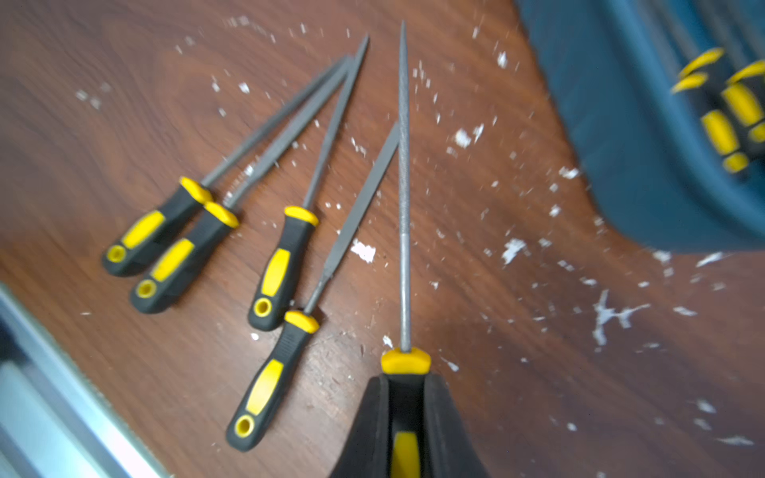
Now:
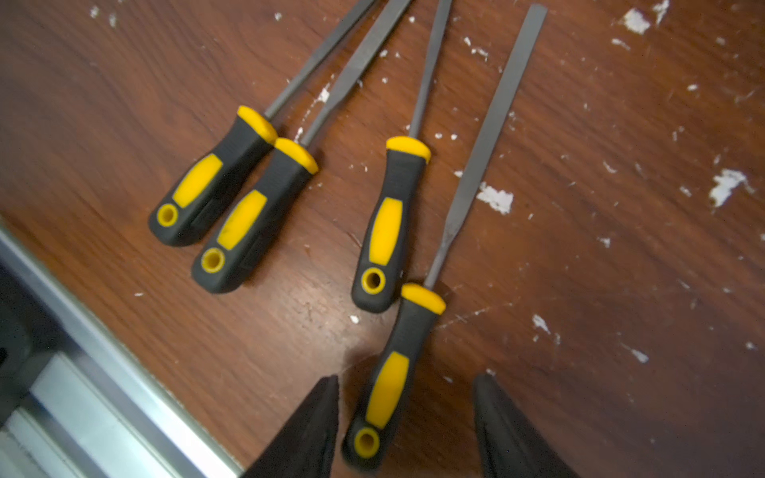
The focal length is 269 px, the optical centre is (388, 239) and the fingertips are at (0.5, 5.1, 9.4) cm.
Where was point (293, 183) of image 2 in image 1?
[215, 234]
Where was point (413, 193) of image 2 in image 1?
[304, 245]
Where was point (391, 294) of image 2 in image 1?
[276, 317]
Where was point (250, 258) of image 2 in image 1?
[177, 288]
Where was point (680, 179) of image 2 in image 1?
[485, 244]
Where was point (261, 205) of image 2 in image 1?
[189, 249]
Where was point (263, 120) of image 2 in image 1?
[199, 187]
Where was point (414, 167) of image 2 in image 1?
[302, 229]
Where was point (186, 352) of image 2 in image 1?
[119, 360]
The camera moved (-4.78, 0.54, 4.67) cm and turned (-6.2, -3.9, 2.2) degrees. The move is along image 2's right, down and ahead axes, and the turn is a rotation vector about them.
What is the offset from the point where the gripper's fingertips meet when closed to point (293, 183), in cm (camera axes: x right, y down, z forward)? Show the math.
Match in image 1: (215, 234)
Lens distortion: small
Without the rotation = (215, 234) rotated by (6.2, 3.9, -2.2) degrees = (238, 212)
Disparity in x = 238 − 293 = -55 px
Pixels from centre = 238 − 388 = -150 px
Depth = (focal length × move right − pixels from centre × move ahead) ÷ disparity = (269 × (-4.78) − (-150) × 4.67) ÷ (-55) = (-1285.82 − (-700.5)) ÷ (-55) = -585.32 ÷ (-55) = 10.6 cm
Right of the camera = (x − centre x) × depth ÷ focal length = (293 − 388) × 10.6 ÷ 269 = -3.7 cm
Down from the camera = (y − centre y) × depth ÷ focal length = (183 − 239) × 10.6 ÷ 269 = -2.2 cm
From the fingertips = (right, down, depth) − fingertips = (-3.7, -2.2, 10.6) − (0.5, 5.1, 9.4) = (-4.2, -7.3, 1.2) cm
Is that point where the fingertips would close? no
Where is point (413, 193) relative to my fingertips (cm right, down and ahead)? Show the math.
Match in image 1: (304, 245)
Lens distortion: small
Without the rotation = (304, 245) rotated by (6.2, 3.9, -2.2) degrees = (323, 219)
Disparity in x = 323 − 413 = -90 px
Pixels from centre = 323 − 388 = -65 px
Depth = (focal length × move right − pixels from centre × move ahead) ÷ disparity = (269 × (-4.78) − (-65) × 4.67) ÷ (-90) = (-1285.82 − (-303.55)) ÷ (-90) = -982.27 ÷ (-90) = 10.9 cm
Right of the camera = (x − centre x) × depth ÷ focal length = (413 − 388) × 10.9 ÷ 269 = 1.0 cm
Down from the camera = (y − centre y) × depth ÷ focal length = (193 − 239) × 10.9 ÷ 269 = -1.9 cm
From the fingertips = (right, down, depth) − fingertips = (1.0, -1.9, 10.9) − (0.5, 5.1, 9.4) = (0.5, -7.0, 1.5) cm
Is that point where the fingertips would close? no
